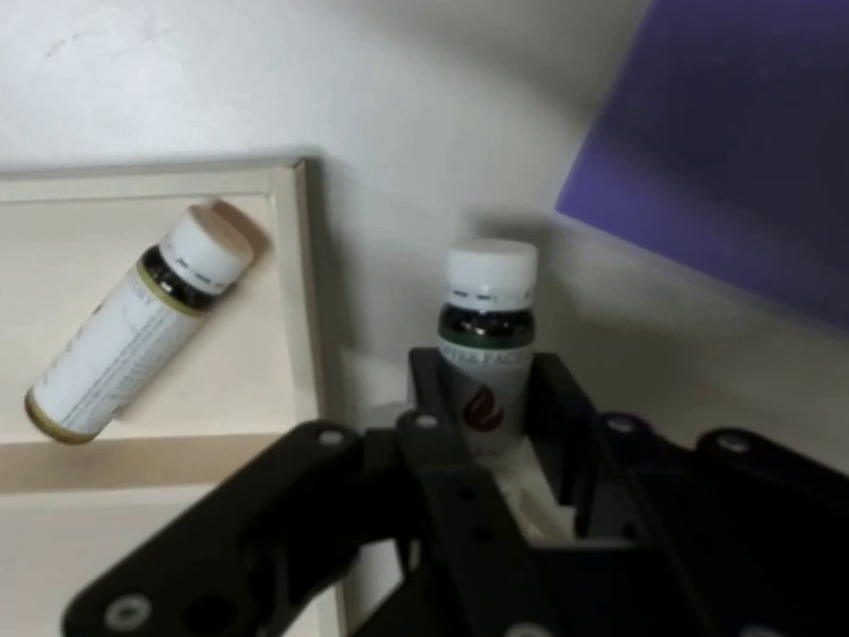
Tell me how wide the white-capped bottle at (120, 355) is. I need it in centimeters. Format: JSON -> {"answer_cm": 2.4}
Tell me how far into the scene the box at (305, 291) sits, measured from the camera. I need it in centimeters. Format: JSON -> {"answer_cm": 17.5}
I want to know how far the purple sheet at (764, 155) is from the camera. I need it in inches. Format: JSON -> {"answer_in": 7.2}
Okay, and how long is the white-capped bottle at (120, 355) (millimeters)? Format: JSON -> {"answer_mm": 83}
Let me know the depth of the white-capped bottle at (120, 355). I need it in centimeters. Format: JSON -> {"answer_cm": 17.9}
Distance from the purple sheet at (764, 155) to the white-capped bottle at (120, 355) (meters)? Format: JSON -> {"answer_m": 0.183}
